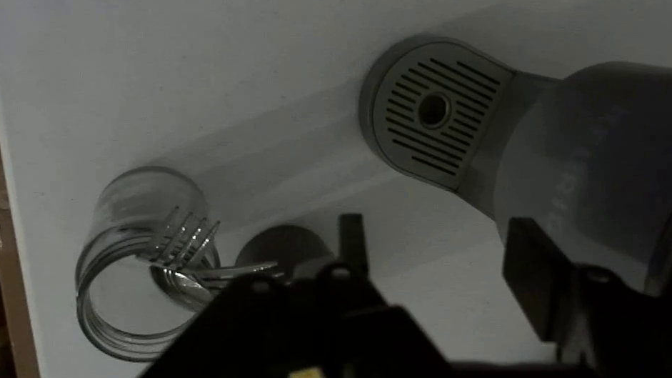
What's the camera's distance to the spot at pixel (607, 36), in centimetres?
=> The depth is 45.7 centimetres.
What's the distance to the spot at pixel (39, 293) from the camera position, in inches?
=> Around 15.6 inches.
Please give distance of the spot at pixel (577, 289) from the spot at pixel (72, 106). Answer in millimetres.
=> They're about 343 millimetres apart.
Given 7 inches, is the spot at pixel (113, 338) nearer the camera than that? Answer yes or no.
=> no
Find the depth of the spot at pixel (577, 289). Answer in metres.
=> It's roughly 0.121 metres from the lens.
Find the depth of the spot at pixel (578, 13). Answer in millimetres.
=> I'd estimate 442 millimetres.
